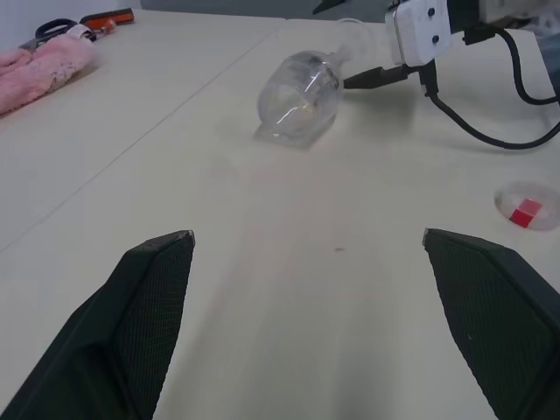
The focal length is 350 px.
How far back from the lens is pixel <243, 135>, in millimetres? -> Roughly 345 mm
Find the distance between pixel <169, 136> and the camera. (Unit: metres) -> Roughly 0.353 m
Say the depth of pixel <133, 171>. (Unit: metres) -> Roughly 0.312 m
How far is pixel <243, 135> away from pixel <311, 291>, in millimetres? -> Roughly 192 mm
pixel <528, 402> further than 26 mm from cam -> Yes
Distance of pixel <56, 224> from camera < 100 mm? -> No
